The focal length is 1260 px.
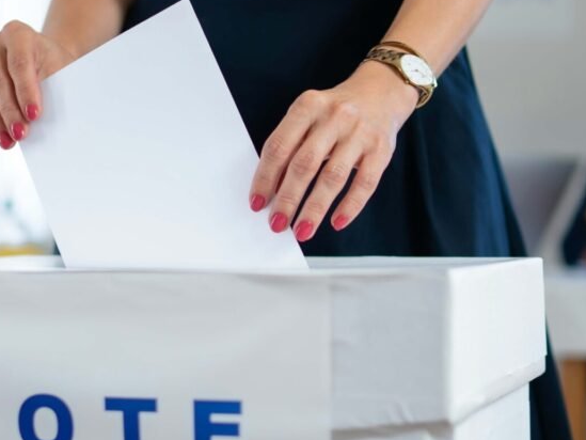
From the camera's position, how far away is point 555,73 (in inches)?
183

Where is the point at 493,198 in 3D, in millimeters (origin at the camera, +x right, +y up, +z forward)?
(149, 16, 950)

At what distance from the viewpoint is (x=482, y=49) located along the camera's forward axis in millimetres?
4696

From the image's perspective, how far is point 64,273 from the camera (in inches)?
24.2

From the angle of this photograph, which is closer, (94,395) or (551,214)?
(94,395)

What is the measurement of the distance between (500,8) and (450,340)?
14.0 feet

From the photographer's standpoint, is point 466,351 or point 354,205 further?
point 354,205

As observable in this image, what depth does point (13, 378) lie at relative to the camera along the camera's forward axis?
62 cm

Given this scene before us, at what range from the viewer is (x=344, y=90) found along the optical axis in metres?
0.75

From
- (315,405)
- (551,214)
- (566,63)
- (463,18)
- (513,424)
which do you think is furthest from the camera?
(566,63)

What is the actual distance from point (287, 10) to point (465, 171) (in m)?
0.18

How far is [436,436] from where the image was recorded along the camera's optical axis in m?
0.59

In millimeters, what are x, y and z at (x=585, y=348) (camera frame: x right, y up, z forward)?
(565, -248, 2480)

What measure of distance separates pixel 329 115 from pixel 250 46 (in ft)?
0.80

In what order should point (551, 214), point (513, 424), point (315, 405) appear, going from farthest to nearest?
point (551, 214) → point (513, 424) → point (315, 405)

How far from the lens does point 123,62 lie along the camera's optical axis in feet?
2.28

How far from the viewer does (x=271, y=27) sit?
93cm

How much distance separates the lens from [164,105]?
685mm

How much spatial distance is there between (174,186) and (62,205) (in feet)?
0.24

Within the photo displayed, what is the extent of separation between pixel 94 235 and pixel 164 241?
0.05 meters

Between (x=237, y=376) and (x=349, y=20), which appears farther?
(x=349, y=20)

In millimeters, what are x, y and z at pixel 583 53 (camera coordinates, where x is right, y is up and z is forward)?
(1051, 603, 4621)

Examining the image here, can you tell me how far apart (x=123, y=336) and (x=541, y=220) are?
2970 millimetres
